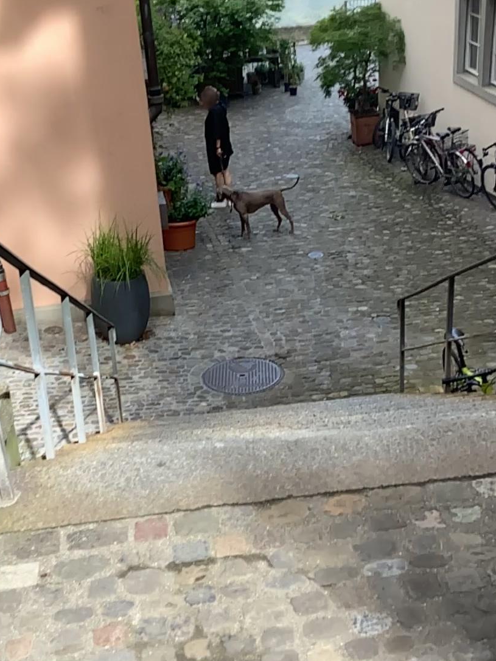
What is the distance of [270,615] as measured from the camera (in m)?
2.46

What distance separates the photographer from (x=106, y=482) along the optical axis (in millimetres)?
3088

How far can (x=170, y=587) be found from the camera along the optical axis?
2567mm

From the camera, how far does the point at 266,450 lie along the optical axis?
3.16m

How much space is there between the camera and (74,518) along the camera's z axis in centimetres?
284

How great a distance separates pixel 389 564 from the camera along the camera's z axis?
8.52 ft

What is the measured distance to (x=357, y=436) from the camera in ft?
10.5

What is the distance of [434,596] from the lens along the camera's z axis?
2.47 meters

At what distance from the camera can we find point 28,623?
2467 millimetres
